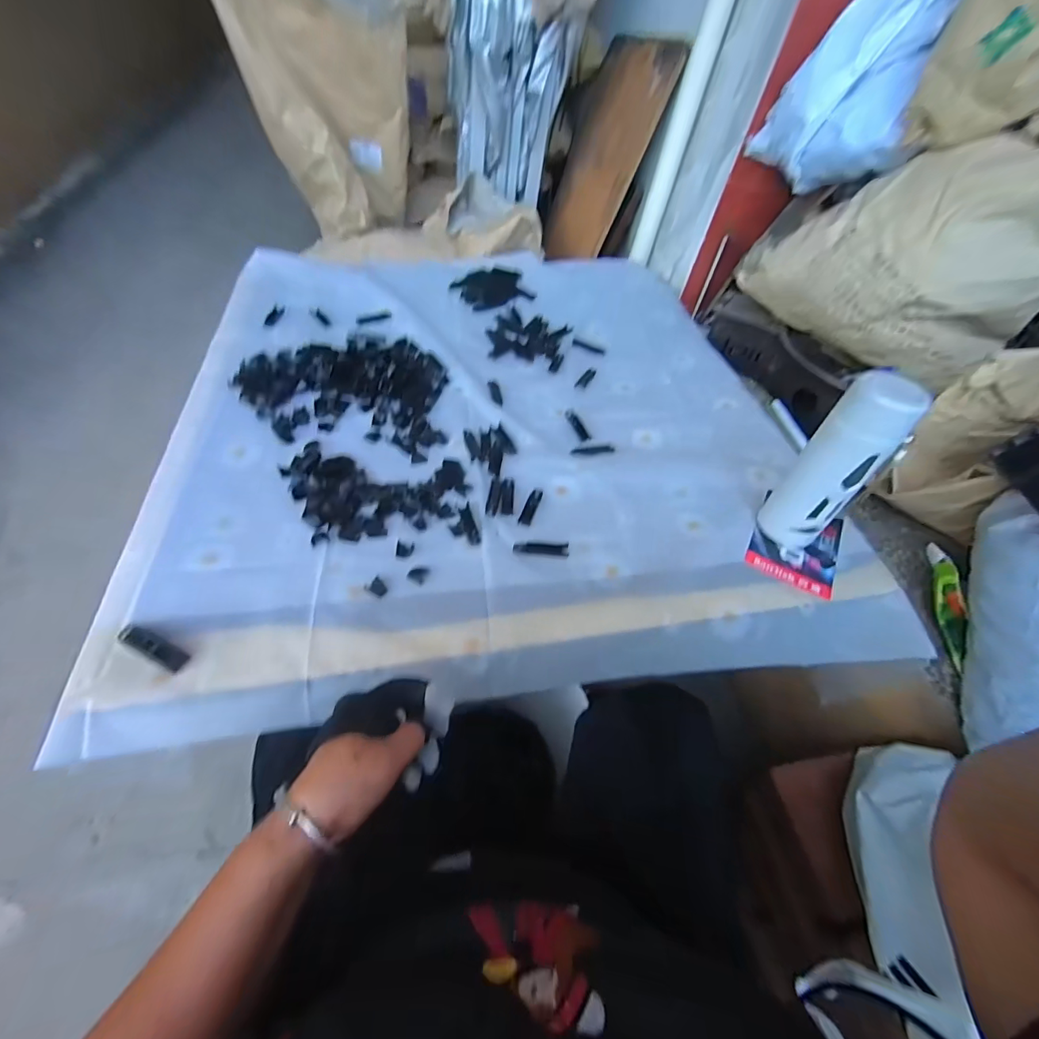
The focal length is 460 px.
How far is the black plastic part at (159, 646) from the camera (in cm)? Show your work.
Edge pixels: (124, 627), (186, 665)
Real size ≈ 7.1 cm
Size in pixels = √((186 - 124)² + (665 - 627)²) = 73 px
Depth = focal length × real size / size in pixels = 460 × 7.1 / 73 = 44.7 cm
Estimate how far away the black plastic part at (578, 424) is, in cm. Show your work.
Edge pixels: (568, 410), (586, 441)
Real size ≈ 5.5 cm
Size in pixels = √((586 - 568)² + (441 - 410)²) = 36 px
Depth = focal length × real size / size in pixels = 460 × 5.5 / 36 = 70.3 cm
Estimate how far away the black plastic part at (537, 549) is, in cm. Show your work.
Edge pixels: (512, 547), (568, 550)
Real size ≈ 6.7 cm
Size in pixels = √((568 - 512)² + (550 - 547)²) = 56 px
Depth = focal length × real size / size in pixels = 460 × 6.7 / 56 = 55.0 cm
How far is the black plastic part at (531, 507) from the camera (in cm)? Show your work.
Edge pixels: (539, 489), (522, 525)
Real size ≈ 5.2 cm
Size in pixels = √((539 - 522)² + (525 - 489)²) = 40 px
Depth = focal length × real size / size in pixels = 460 × 5.2 / 40 = 59.8 cm
